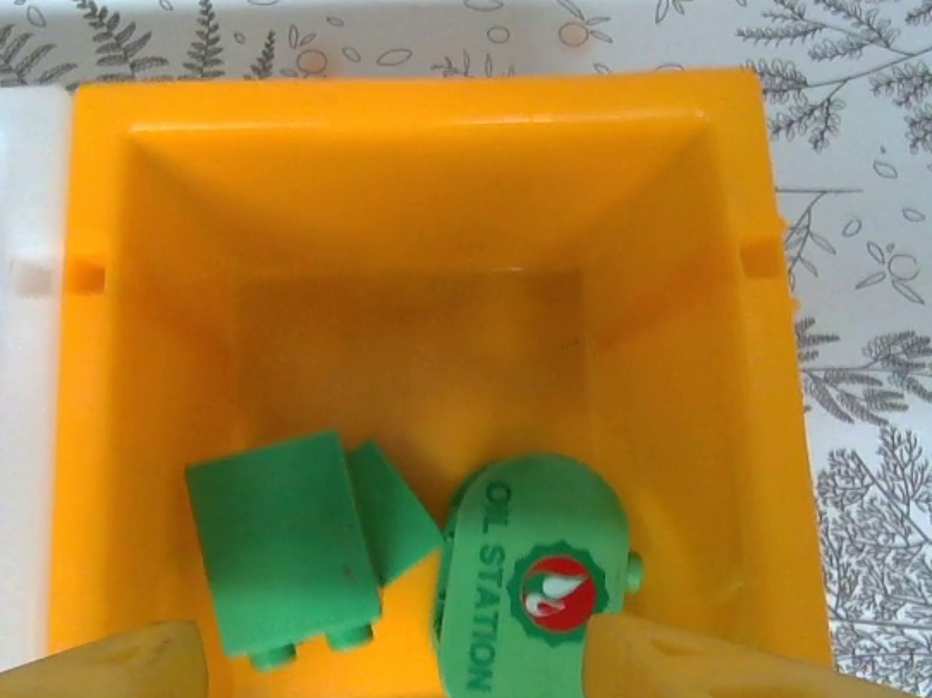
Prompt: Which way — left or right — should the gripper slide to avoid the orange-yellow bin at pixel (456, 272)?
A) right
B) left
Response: B

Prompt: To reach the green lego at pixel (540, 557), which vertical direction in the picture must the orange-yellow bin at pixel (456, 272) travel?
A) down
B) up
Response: A

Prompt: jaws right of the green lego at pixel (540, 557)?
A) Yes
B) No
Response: B

